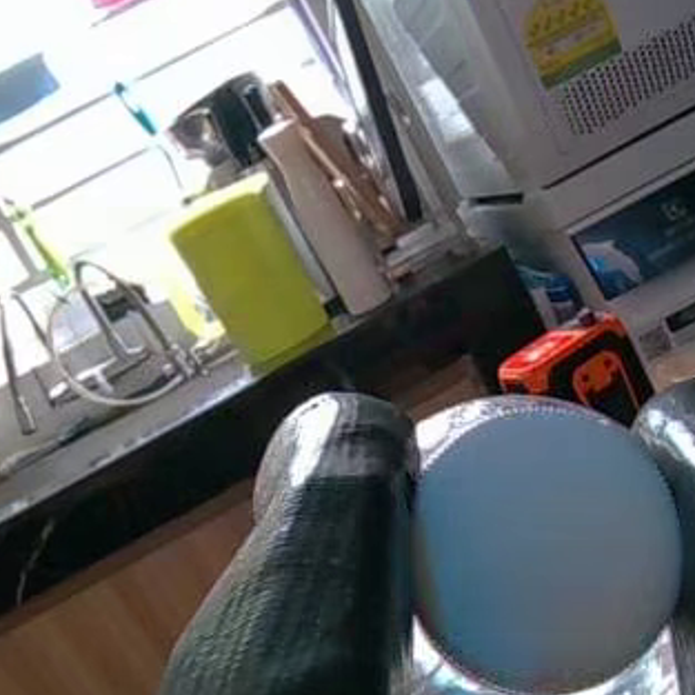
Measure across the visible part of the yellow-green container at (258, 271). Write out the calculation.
Real size ≈ 12.1 cm
Opposite edges: (207, 298), (296, 253)
Size in the image = √((296 - 207)² + (298 - 253)²) = 100 px
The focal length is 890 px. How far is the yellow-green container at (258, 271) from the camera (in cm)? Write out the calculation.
Depth = focal length × real size / size in the image = 890 × 12.1 / 100 = 107.7 cm
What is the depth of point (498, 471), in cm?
8.9
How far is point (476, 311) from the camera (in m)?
1.030
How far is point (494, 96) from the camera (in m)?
0.933
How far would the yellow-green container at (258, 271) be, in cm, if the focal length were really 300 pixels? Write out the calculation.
Depth = focal length × real size / size in the image = 300 × 12.1 / 100 = 36.3 cm
